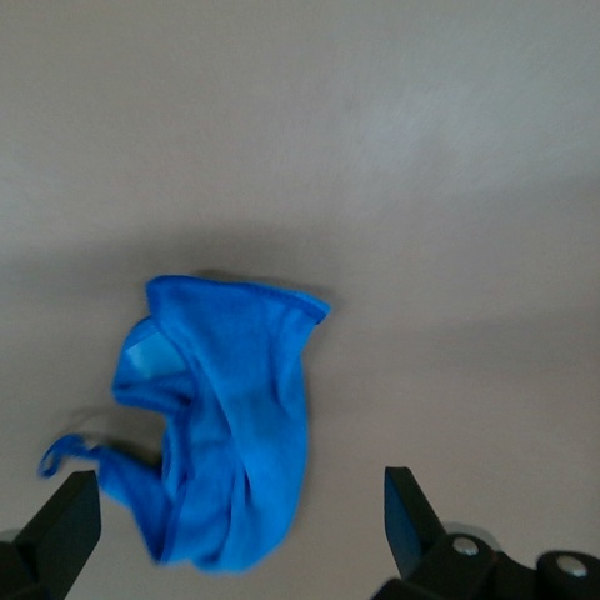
Input: How far sideways must you move the gripper to be aligned with the cloth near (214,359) in centimetres?
Output: left by 2.0
Input: After going 7.2 cm forward, am I still short of the cloth?
Output: Yes
